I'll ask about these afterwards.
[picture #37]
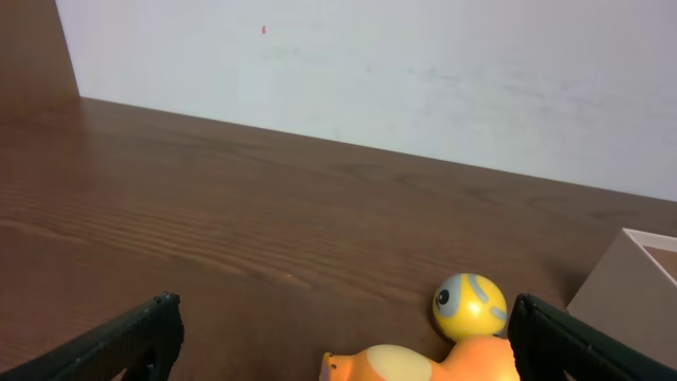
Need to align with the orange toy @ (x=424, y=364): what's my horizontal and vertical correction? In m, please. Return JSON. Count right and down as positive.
{"right_m": 0.05, "down_m": 0.11}
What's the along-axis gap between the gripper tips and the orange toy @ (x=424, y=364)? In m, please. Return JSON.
{"answer_m": 0.07}
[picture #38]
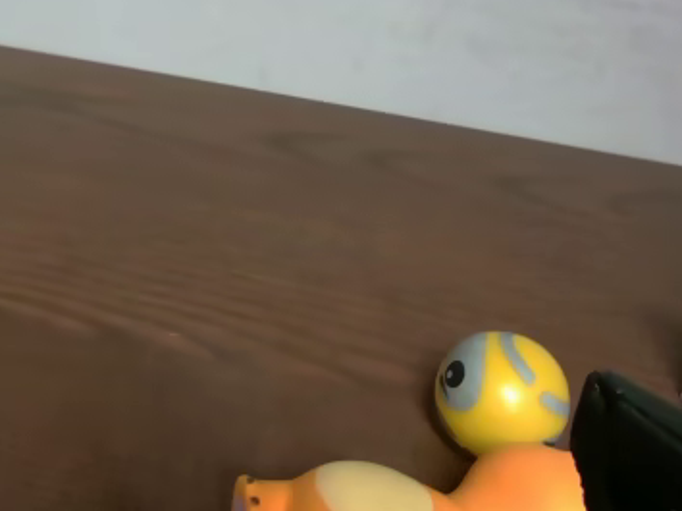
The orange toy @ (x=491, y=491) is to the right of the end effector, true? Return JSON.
{"answer": true}
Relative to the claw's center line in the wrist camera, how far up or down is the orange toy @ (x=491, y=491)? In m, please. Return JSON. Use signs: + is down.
{"down_m": 0.12}
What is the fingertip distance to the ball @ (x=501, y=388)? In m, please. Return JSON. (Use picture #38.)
{"answer_m": 0.20}
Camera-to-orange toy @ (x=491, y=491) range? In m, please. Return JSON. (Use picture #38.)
{"answer_m": 0.22}
